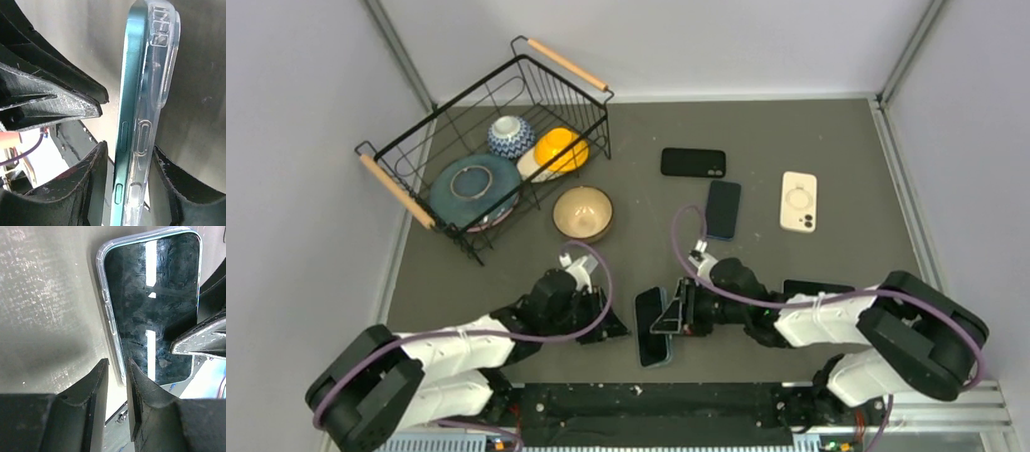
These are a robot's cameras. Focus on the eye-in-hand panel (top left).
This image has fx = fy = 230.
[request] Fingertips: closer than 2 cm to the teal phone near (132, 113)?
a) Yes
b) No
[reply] b
